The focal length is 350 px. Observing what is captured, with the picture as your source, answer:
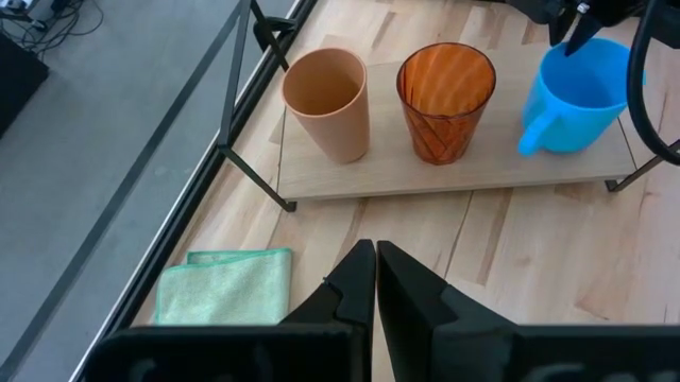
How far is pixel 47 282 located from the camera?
5.247ft

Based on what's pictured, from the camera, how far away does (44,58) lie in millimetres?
2277

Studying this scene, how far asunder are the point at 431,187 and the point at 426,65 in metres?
0.134

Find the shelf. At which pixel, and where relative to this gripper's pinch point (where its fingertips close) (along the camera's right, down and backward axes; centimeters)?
(469,175), offset (13.4, -4.1, -28.4)

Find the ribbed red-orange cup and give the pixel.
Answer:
[445, 101]

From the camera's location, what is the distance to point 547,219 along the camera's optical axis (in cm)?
40.0

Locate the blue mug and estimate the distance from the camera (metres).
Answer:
[579, 96], 0.356 metres

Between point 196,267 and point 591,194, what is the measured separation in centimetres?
50.4

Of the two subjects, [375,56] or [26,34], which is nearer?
[375,56]

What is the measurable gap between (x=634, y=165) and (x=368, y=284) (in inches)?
16.66

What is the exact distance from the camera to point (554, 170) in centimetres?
37.5

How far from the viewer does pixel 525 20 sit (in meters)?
0.512

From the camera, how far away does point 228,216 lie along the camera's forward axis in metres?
0.494

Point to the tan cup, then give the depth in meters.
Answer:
(329,101), 0.393 meters

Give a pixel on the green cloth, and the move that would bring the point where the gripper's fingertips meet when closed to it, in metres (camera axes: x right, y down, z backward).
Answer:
[228,284], offset (-0.157, 0.098, -0.332)

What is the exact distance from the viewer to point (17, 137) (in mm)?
2026

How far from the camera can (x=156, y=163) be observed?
1726 millimetres

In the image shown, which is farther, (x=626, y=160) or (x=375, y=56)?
(x=375, y=56)

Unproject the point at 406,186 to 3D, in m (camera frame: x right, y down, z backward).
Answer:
(0.074, -0.010, -0.404)

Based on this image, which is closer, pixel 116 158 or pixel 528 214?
pixel 528 214

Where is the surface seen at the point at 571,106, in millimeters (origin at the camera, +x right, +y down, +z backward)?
(203, -78, -303)

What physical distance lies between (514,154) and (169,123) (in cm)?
183.8
